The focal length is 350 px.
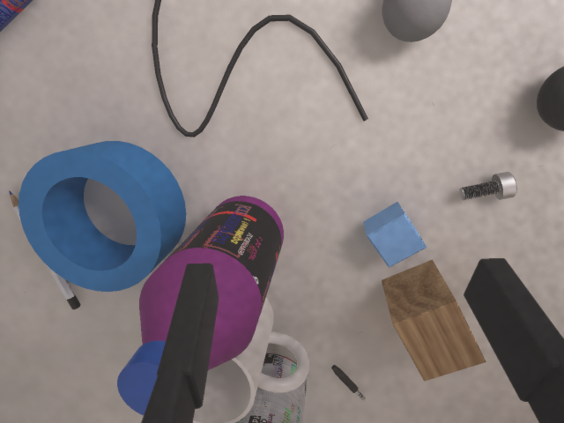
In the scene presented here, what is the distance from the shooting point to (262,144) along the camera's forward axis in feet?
0.91

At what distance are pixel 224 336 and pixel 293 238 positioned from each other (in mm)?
138

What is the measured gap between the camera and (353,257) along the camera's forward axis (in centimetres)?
29.8

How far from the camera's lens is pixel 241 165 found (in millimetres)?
284

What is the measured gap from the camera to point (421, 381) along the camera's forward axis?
0.33 meters

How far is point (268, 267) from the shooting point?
229mm

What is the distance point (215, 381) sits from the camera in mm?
303

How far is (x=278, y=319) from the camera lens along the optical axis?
12.94 inches

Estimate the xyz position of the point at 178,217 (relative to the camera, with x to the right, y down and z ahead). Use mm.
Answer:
(-85, 5, 289)

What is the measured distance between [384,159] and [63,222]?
10.38 inches

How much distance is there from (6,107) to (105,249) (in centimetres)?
14.3

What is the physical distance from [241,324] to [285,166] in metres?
0.14

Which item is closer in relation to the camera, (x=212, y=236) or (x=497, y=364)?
(x=212, y=236)

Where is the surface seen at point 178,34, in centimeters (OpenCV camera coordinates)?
(-7.6, -12.9, 25.8)

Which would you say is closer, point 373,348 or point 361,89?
point 361,89

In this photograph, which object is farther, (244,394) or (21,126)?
(21,126)

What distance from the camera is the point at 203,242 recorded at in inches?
8.04
